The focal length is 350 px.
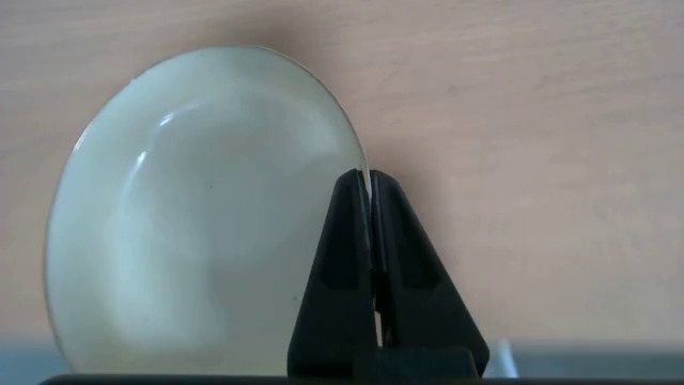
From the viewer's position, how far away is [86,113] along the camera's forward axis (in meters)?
0.227

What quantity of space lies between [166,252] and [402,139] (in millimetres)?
133

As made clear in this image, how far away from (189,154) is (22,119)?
153 mm

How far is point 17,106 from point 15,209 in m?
0.081

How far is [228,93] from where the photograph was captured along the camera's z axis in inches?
6.84

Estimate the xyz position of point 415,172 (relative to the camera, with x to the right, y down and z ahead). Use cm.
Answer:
(3.6, -0.9, 17.3)

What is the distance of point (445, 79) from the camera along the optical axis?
0.614 ft

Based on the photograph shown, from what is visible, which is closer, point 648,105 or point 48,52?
point 648,105

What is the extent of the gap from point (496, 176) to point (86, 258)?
202mm

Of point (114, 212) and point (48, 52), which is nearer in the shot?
point (114, 212)

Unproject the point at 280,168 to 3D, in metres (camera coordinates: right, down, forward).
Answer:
(-0.030, -0.011, 0.170)

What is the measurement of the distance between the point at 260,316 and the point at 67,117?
0.191 meters

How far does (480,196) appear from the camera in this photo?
6.45 inches

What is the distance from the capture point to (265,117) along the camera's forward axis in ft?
0.564

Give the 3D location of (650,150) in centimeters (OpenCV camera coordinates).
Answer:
(13.8, -1.9, 15.7)

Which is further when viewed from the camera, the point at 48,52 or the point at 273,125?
the point at 48,52

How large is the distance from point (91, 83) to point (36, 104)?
4.2cm

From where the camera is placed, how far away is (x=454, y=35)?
0.195 m

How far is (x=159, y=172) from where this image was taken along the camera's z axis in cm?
18.2

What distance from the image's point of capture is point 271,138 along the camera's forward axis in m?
0.172

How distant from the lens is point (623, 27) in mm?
179
